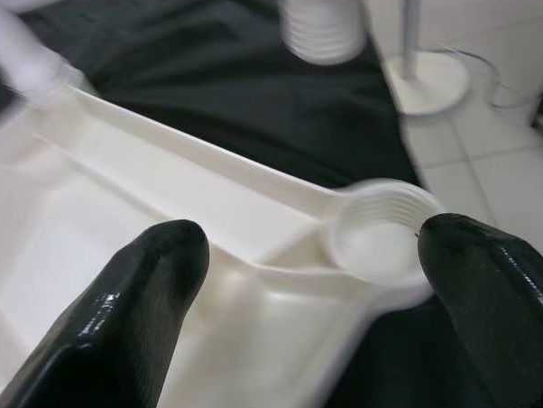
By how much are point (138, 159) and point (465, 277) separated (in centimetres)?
23.2

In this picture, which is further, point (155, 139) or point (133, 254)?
point (155, 139)

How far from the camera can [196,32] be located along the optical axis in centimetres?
38.3

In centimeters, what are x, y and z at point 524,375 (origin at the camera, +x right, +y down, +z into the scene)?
(4.5, 3.0, 6.4)

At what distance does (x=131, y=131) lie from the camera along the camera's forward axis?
27.8 centimetres

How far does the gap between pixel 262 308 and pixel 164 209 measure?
92mm

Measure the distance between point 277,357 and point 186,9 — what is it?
396 millimetres

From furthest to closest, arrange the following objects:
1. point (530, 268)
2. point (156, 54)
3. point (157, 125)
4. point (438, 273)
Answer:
point (156, 54)
point (157, 125)
point (438, 273)
point (530, 268)

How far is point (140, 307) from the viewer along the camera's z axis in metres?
0.066

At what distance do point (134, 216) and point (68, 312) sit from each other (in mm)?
182

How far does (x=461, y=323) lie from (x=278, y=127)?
0.215m

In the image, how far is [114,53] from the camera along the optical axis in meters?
0.405

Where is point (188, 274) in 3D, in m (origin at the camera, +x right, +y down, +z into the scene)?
(-0.021, 0.018, 0.093)

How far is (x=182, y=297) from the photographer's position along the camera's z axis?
0.296ft

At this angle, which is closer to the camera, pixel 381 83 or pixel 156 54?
pixel 381 83

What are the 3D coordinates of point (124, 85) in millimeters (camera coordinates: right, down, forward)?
(-145, -118, 366)

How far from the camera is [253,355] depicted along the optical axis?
0.547ft

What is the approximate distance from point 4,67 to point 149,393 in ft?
0.975

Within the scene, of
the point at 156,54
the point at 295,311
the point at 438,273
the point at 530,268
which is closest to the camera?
the point at 530,268

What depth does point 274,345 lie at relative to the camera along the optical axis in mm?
167

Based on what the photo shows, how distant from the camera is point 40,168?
0.289m

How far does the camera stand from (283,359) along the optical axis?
0.533 ft

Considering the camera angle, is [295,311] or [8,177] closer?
[295,311]
